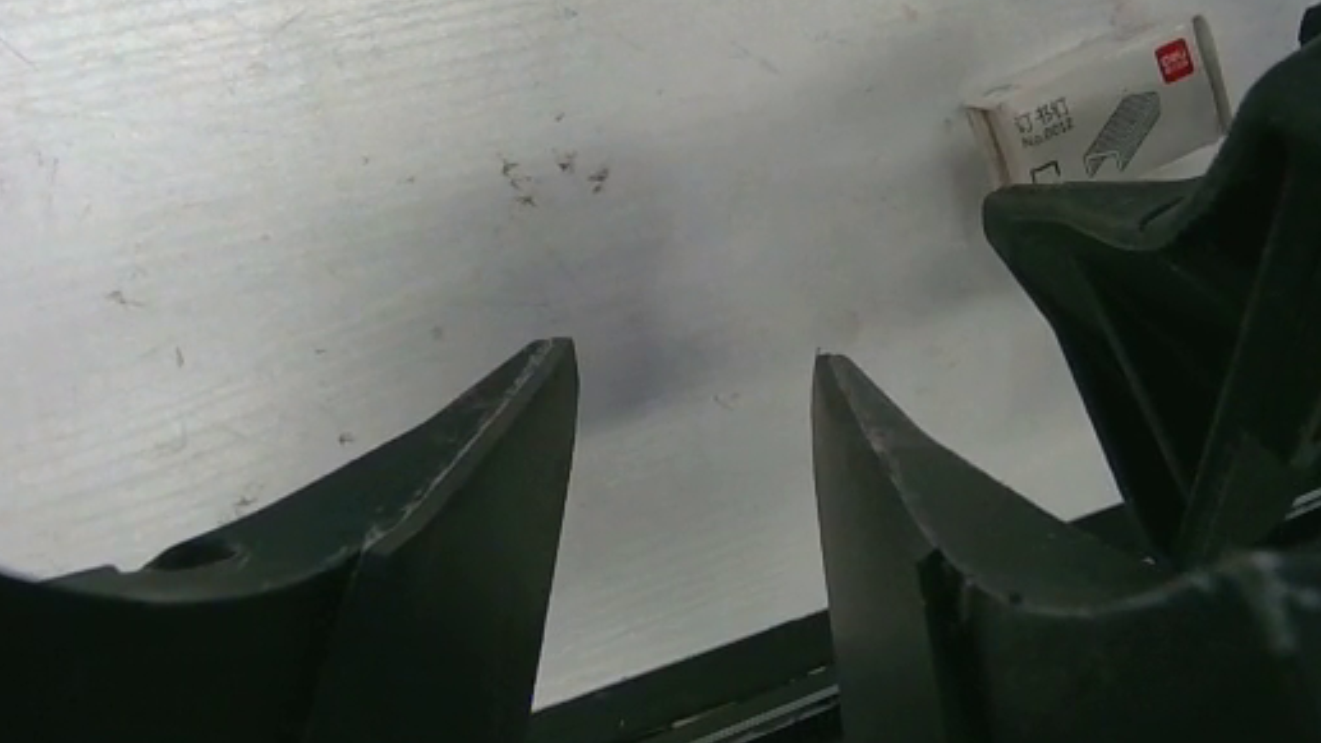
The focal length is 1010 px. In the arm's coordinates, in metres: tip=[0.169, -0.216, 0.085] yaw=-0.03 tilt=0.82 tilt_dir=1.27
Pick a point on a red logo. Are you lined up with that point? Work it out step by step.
Red logo: pixel (1174, 54)
Spot straight below the gripper: (612, 303)
Gap right in the image ≈ 0.123 m
Gap up in the image ≈ 0.056 m
Image right, in the arm's axes = (cos(yaw), sin(yaw)) = (cos(-0.03), sin(-0.03)) = (1.000, -0.030)
Image up, in the arm's axes = (-sin(yaw), cos(yaw)) = (0.030, 1.000)
Move = gap right × image right + gap up × image up = 0.123 × (1.000, -0.030) + 0.056 × (0.030, 1.000) = (0.125, 0.052) m
Goal = tip + move = (0.169, -0.216) + (0.125, 0.052) = (0.294, -0.164) m
Distance to move = √(0.125² + 0.052²) = 0.135 m
Lined up (within 0.02 m)? 0.135 ≥ 0.02, so no
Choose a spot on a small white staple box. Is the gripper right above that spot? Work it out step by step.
Small white staple box: pixel (1117, 105)
Spot straight below the gripper: (612, 303)
Gap right in the image ≈ 0.110 m
Gap up in the image ≈ 0.044 m
Image right, in the arm's axes = (cos(yaw), sin(yaw)) = (cos(-0.03), sin(-0.03)) = (1.000, -0.030)
Image up, in the arm's axes = (-sin(yaw), cos(yaw)) = (0.030, 1.000)
Move = gap right × image right + gap up × image up = 0.110 × (1.000, -0.030) + 0.044 × (0.030, 1.000) = (0.111, 0.041) m
Goal = tip + move = (0.169, -0.216) + (0.111, 0.041) = (0.280, -0.175) m
Distance to move = √(0.111² + 0.041²) = 0.118 m
Lined up (within 0.02 m)? 0.118 ≥ 0.02, so no
